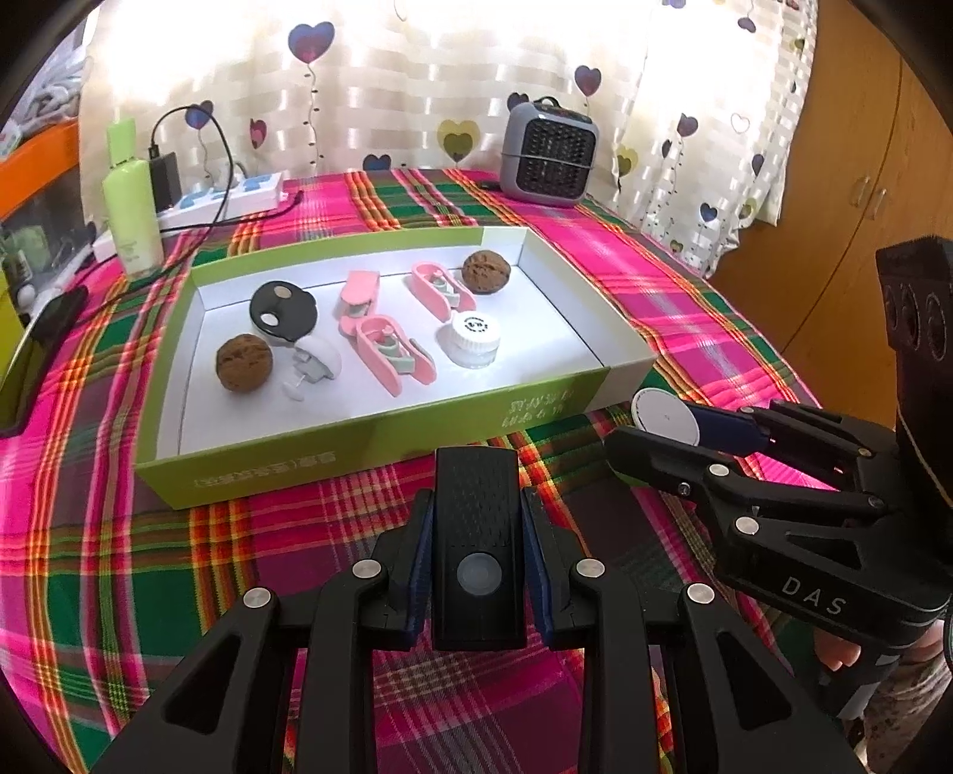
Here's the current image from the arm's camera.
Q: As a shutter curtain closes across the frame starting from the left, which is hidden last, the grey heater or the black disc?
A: The grey heater.
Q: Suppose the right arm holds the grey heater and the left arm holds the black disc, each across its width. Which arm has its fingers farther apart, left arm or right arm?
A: Right arm.
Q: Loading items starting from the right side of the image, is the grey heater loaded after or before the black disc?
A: Before.
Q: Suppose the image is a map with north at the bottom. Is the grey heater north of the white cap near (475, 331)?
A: No.
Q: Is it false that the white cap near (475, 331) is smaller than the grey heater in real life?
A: No.
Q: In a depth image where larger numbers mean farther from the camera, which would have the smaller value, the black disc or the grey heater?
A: The black disc.
